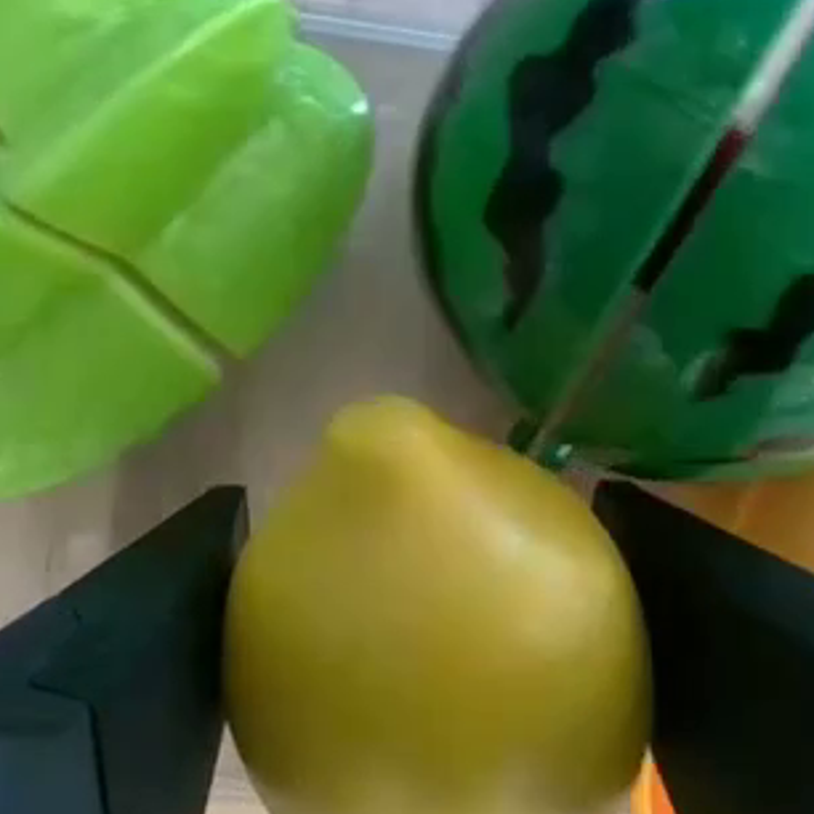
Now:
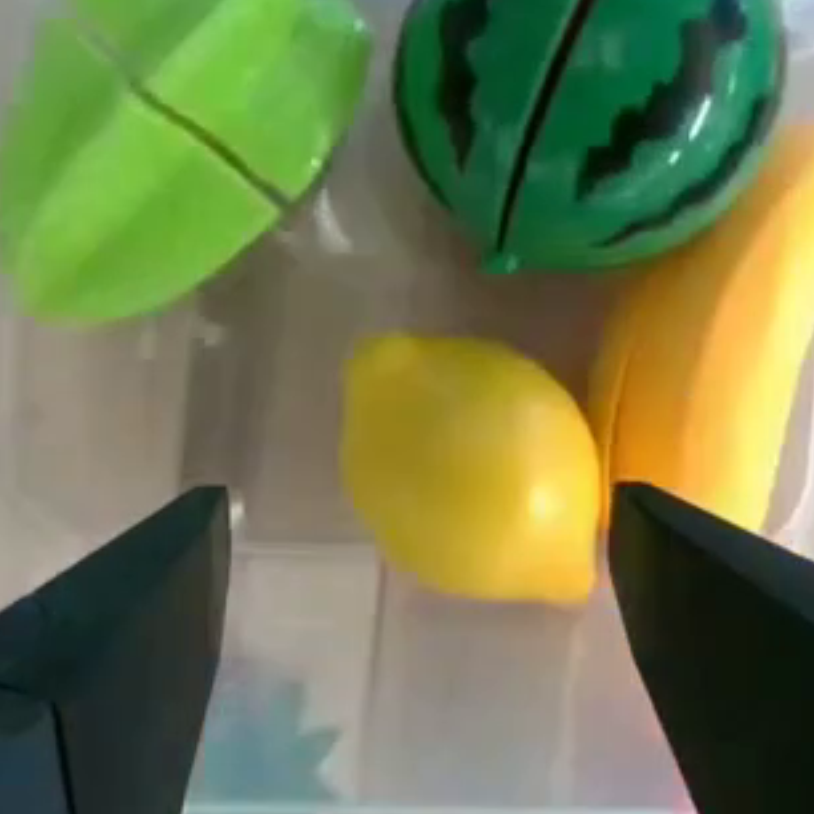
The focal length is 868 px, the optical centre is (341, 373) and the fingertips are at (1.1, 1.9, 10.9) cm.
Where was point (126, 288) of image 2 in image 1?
[2, 454]
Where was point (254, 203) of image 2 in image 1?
[185, 357]
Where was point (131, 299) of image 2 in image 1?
[9, 469]
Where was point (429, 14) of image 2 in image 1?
[485, 85]
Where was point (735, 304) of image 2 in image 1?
out of view
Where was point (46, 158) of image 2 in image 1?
out of view
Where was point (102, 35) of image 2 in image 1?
out of view
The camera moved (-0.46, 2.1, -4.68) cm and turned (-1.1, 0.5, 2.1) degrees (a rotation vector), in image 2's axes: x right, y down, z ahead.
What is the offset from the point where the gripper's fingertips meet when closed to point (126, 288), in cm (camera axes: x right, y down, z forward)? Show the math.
Same point in image 1: (2, 454)
Lens distortion: small
Corrected for the turn = (2, 454) rotated by (1.1, -0.5, -2.1) degrees = (-3, 450)
Parallax in y = 450 - 288 = 162 px
Pixels from centre = 450 - 373 = 77 px
Depth = (focal length · move down - pixels from centre · move ahead) / parallax = (868 · 2.1 - 77 · (-4.68)) / 162 = (1822.8 - (-360.36)) / 162 = 2183.16 / 162 = 13.5 cm
Right of the camera = (x - centre x) · depth / focal length = (126 - 341) · 13.5 / 868 = -3.3 cm
Down from the camera = (y - centre y) · depth / focal length = (288 - 373) · 13.5 / 868 = -1.3 cm
Offset = (right, down, depth) - fingertips = (-3.3, -1.3, 13.5) - (1.1, 1.9, 10.9) = (-4.4, -3.2, 2.6) cm
Between the fingers? no
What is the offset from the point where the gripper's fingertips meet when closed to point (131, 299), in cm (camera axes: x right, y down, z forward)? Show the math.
Same point in image 1: (9, 469)
Lens distortion: small
Corrected for the turn = (9, 469) rotated by (1.1, -0.5, -2.1) degrees = (4, 465)
Parallax in y = 465 - 299 = 166 px
Pixels from centre = 465 - 373 = 92 px
Depth = (focal length · move down - pixels from centre · move ahead) / parallax = (868 · 2.1 - 92 · (-4.68)) / 166 = (1822.8 - (-430.56)) / 166 = 2253.36 / 166 = 13.6 cm
Right of the camera = (x - centre x) · depth / focal length = (131 - 341) · 13.6 / 868 = -3.3 cm
Down from the camera = (y - centre y) · depth / focal length = (299 - 373) · 13.6 / 868 = -1.2 cm
Offset = (right, down, depth) - fingertips = (-3.3, -1.2, 13.6) - (1.1, 1.9, 10.9) = (-4.4, -3.1, 2.7) cm
Between the fingers? no
